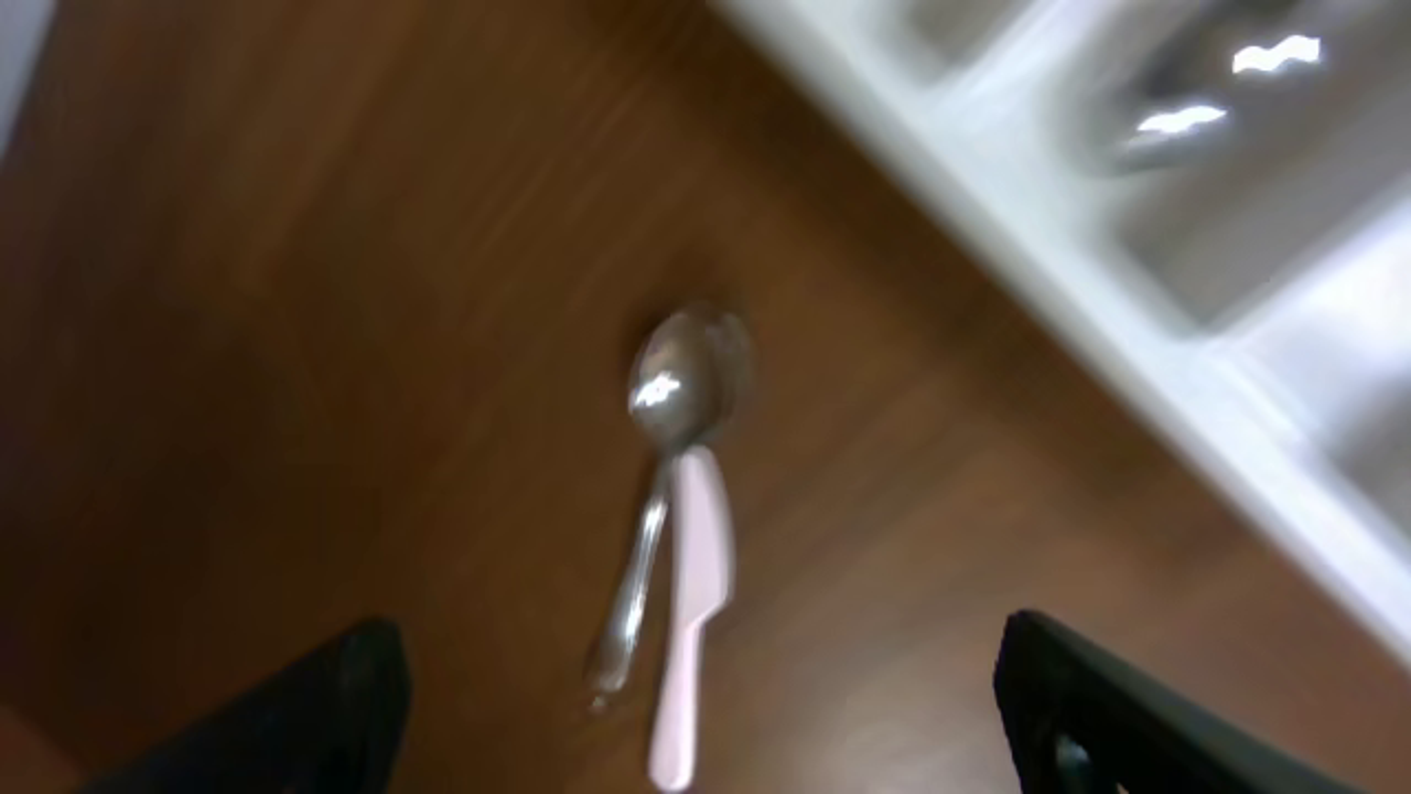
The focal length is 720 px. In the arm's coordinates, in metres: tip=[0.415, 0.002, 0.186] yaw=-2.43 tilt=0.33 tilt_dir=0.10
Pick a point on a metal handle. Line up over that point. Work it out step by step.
Metal handle: pixel (609, 669)
Going straight down, the gripper lands at: (842, 361)
Error right in the image: about -0.100 m
Error up in the image: about -0.157 m
Image right, in the arm's axes = (cos(yaw), sin(yaw)) = (cos(-2.43), sin(-2.43)) = (-0.757, -0.653)
Image up, in the arm's axes = (-sin(yaw), cos(yaw)) = (0.653, -0.757)
Move = error right * image right + error up * image up = -0.100 * (-0.757, -0.653) + (-0.157) * (0.653, -0.757) = (-0.027, 0.184) m
Goal = tip + move = (0.415, 0.002) + (-0.027, 0.184) = (0.388, 0.186) m
Length of the move = sqrt((-0.027)^2 + 0.184^2) = 0.186 m
Lined up before the move (within 0.02 m)? 0.186 >= 0.02, so no
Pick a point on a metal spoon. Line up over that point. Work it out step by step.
Metal spoon: pixel (688, 387)
Going straight down, the gripper lands at: (842, 361)
Error right in the image: about -0.061 m
Error up in the image: about -0.014 m
Image right, in the arm's axes = (cos(yaw), sin(yaw)) = (cos(-2.43), sin(-2.43)) = (-0.757, -0.653)
Image up, in the arm's axes = (-sin(yaw), cos(yaw)) = (0.653, -0.757)
Move = error right * image right + error up * image up = -0.061 * (-0.757, -0.653) + (-0.014) * (0.653, -0.757) = (0.037, 0.050) m
Goal = tip + move = (0.415, 0.002) + (0.037, 0.050) = (0.452, 0.052) m
Length of the move = sqrt(0.037^2 + 0.050^2) = 0.062 m
Lined up before the move (within 0.02 m)? 0.062 >= 0.02, so no
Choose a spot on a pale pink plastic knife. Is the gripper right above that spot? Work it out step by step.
Pale pink plastic knife: pixel (702, 543)
Going straight down, the gripper lands at: (842, 361)
Error right in the image: about -0.054 m
Error up in the image: about -0.083 m
Image right, in the arm's axes = (cos(yaw), sin(yaw)) = (cos(-2.43), sin(-2.43)) = (-0.757, -0.653)
Image up, in the arm's axes = (-sin(yaw), cos(yaw)) = (0.653, -0.757)
Move = error right * image right + error up * image up = -0.054 * (-0.757, -0.653) + (-0.083) * (0.653, -0.757) = (-0.013, 0.098) m
Goal = tip + move = (0.415, 0.002) + (-0.013, 0.098) = (0.402, 0.100) m
Length of the move = sqrt((-0.013)^2 + 0.098^2) = 0.099 m
Lined up (within 0.02 m)? 0.099 >= 0.02, so no
